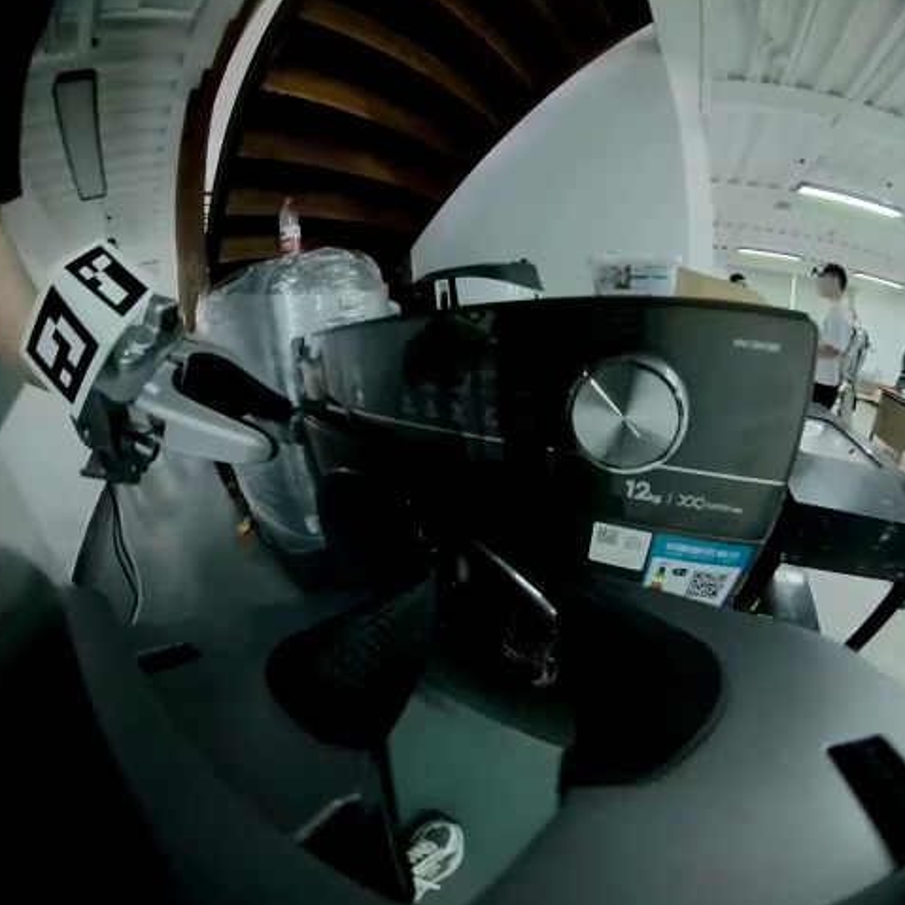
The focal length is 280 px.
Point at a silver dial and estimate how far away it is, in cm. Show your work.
Pixel: (628, 414)
Edges: (572, 432), (686, 397)
Size in pixels = √((686 − 572)² + (432 − 397)²) = 119 px
True size ≈ 6.3 cm
Depth = focal length × true size ÷ size in pixels = 280 × 6.3 ÷ 119 = 14.8 cm
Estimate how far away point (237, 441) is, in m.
0.153
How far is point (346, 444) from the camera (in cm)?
33.7
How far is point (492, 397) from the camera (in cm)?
19.7
